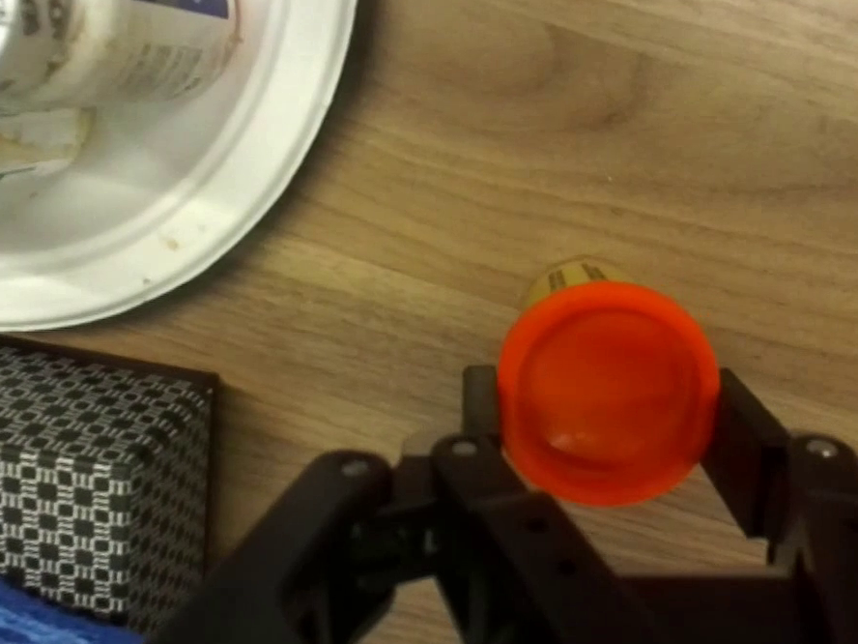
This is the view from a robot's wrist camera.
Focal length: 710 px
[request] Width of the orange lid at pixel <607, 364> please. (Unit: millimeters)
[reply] roughly 47 millimeters
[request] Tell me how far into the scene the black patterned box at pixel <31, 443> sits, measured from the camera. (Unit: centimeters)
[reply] Estimated at 16.7 centimeters.
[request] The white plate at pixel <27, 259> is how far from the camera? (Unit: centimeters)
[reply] Estimated at 19.7 centimeters.
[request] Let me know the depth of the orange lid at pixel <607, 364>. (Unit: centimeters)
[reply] It's 15.3 centimeters away.
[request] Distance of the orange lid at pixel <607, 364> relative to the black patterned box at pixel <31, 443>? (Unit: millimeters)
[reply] I'd say 135 millimeters.
